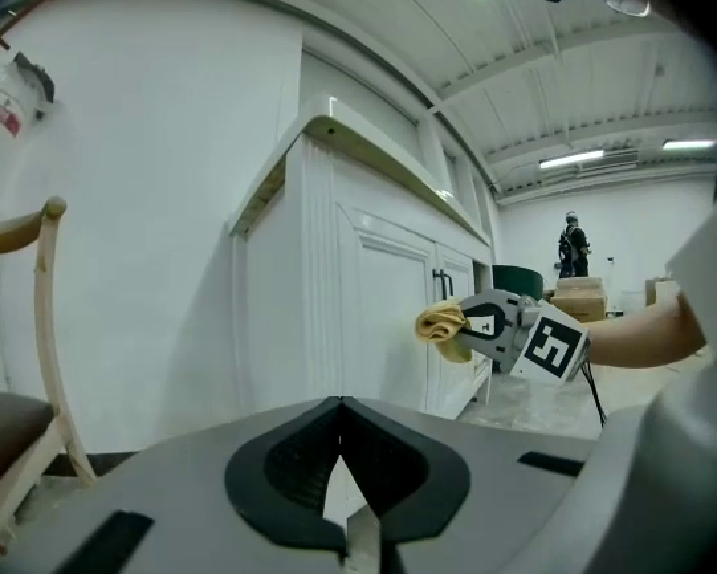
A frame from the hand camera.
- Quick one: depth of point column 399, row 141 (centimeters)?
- 177.6 cm
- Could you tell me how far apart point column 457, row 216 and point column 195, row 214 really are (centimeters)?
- 80.6 cm
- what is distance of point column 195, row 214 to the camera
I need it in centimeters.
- 49.8 cm
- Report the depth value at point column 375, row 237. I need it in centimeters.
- 30.2 cm
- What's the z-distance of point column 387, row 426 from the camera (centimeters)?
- 7.4 cm
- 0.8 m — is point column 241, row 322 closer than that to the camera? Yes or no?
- Yes
